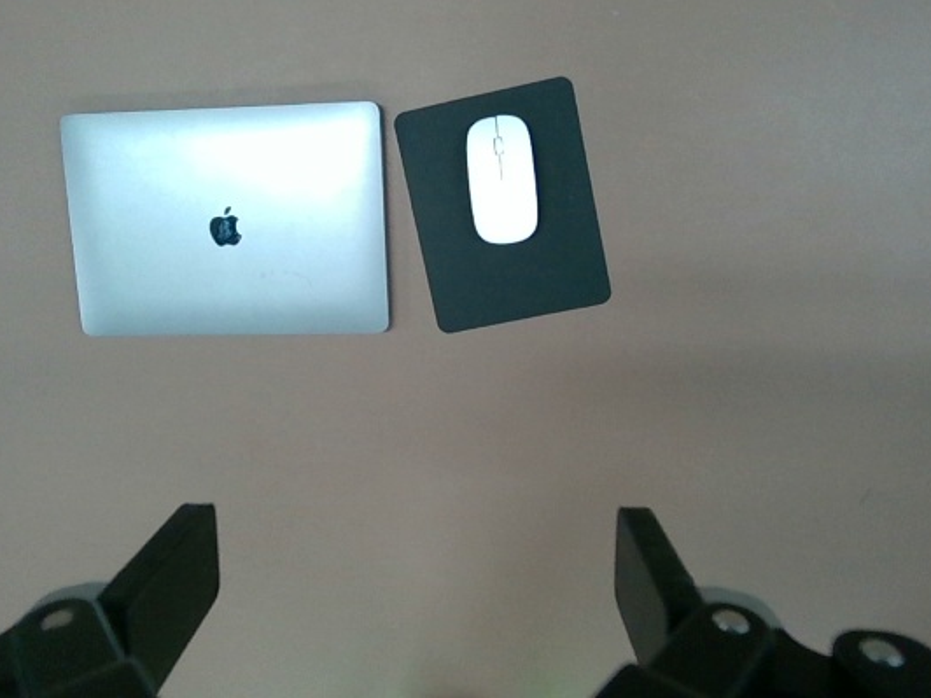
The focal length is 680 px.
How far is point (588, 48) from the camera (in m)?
0.597
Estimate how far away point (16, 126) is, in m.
0.638
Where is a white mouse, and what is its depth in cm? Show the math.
Location: (497, 147)
Endpoints: (495, 115), (508, 244)
Size in pixels = sqrt((508 - 495)^2 + (244 - 115)^2) = 130 px
True size ≈ 11.3 cm
Depth = focal length * true size / size in pixels = 680 * 11.3 / 130 = 59.1 cm
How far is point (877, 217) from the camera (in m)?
0.604
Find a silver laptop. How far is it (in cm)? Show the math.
Location: (226, 221)
Endpoints: (72, 229), (384, 216)
Size in pixels = sqrt((384 - 72)^2 + (229 - 216)^2) = 312 px
True size ≈ 30.2 cm
Depth = focal length * true size / size in pixels = 680 * 30.2 / 312 = 65.8 cm
